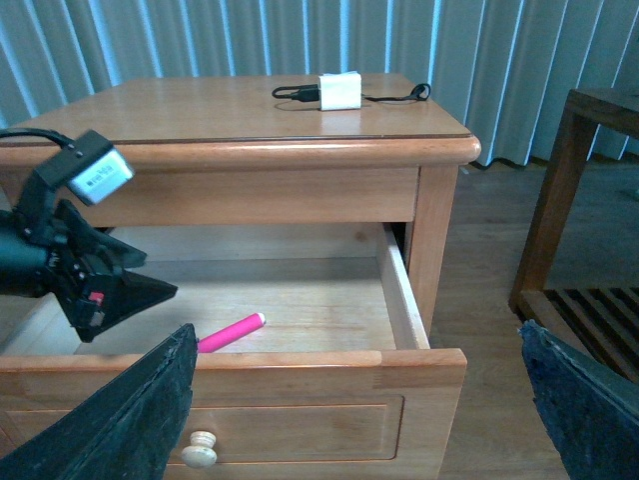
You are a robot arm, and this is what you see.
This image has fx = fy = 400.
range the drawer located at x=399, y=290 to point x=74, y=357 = 27.0 centimetres
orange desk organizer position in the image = not in this picture
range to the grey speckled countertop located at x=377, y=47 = not in frame
